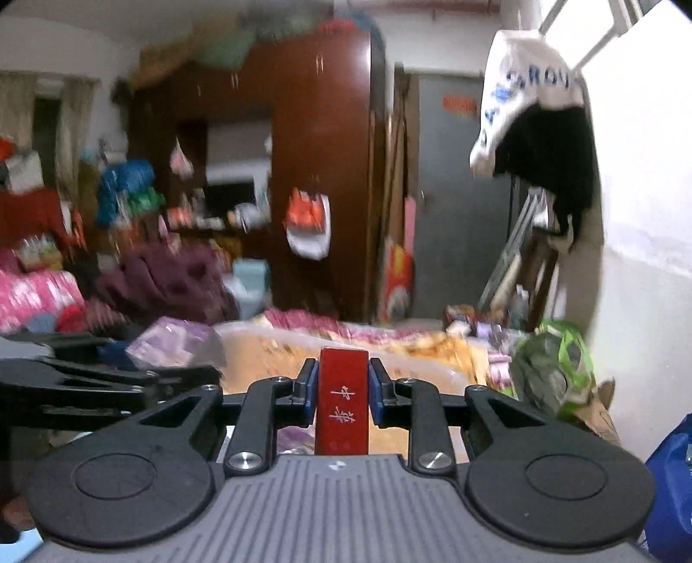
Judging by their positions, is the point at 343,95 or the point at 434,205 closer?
the point at 343,95

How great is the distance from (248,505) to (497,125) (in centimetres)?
109.1

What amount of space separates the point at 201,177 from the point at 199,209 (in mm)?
395

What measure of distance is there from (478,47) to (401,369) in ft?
10.140

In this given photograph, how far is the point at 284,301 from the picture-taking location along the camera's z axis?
2636 mm

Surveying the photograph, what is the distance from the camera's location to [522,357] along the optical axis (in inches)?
27.88

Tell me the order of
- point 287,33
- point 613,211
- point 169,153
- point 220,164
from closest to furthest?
point 613,211 → point 287,33 → point 169,153 → point 220,164

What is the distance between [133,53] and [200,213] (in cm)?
253.3

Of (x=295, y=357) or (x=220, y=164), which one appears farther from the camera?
(x=220, y=164)

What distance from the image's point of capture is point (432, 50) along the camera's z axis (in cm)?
223.8

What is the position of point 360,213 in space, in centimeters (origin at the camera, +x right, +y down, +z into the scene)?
(12.6, -54.5, 229.5)

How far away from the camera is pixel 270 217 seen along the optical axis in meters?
2.514

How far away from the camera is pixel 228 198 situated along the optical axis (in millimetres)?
2875

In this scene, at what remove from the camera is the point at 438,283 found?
100.98 inches

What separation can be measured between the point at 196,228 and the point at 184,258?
6.513 ft

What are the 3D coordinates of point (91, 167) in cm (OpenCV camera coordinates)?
(-269.7, -130.1, 249.7)

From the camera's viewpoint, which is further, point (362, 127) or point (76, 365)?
point (362, 127)

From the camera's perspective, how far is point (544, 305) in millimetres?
1292

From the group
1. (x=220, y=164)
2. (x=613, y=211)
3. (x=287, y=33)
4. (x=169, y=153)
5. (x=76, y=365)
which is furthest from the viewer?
(x=220, y=164)

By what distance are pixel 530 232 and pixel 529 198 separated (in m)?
0.202

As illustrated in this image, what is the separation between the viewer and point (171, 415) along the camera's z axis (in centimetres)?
7.6

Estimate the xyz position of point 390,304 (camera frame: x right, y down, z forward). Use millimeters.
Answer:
(374, 119, 2538)

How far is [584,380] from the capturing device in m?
0.518
